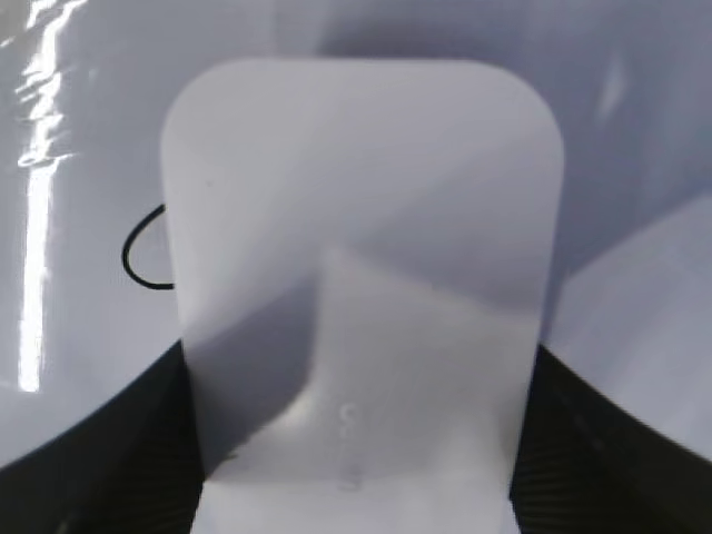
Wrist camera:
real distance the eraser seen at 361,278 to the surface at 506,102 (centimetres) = 3.5
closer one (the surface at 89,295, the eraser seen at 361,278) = eraser seen at 361,278
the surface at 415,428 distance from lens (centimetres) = 10.0
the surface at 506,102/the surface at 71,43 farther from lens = surface at 71,43
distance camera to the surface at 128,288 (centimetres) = 15.6
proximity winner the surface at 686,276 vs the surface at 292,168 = surface at 292,168
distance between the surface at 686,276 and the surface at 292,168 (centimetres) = 12.5
